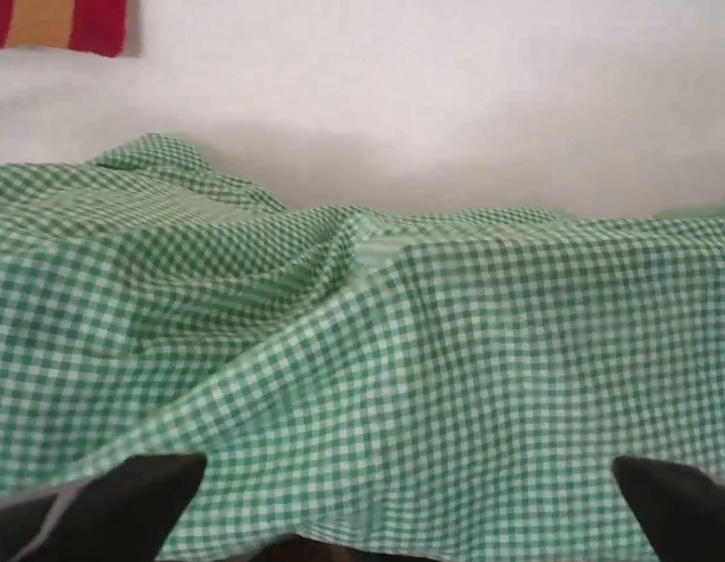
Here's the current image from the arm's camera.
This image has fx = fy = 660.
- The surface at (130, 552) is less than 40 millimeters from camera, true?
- no
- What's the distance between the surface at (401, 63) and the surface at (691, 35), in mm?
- 312 millimeters
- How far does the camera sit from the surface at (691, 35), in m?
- 0.633 meters
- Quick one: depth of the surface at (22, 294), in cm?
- 23.3 centimeters
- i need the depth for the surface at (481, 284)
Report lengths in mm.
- 267 millimeters
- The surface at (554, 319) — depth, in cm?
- 27.2 centimeters
